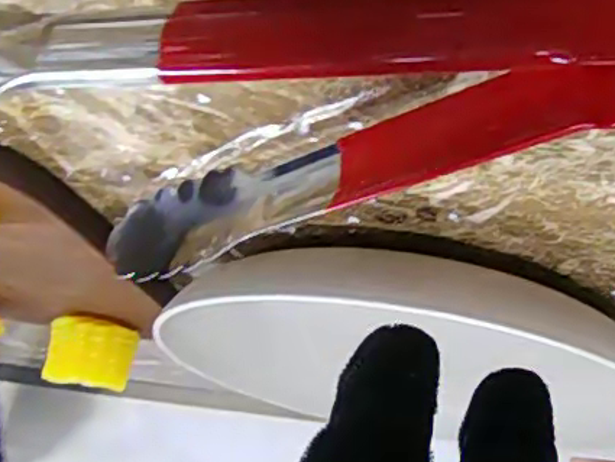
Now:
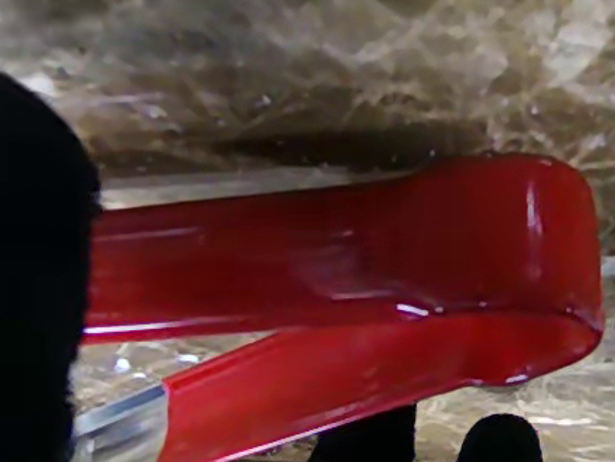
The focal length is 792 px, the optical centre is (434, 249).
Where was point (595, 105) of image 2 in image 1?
out of view
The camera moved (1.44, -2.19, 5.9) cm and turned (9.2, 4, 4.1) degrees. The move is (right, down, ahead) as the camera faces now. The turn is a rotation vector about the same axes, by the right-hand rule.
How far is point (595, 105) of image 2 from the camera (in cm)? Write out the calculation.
In image 1: out of view, so can't triangulate
Depth ~ 11.1 cm
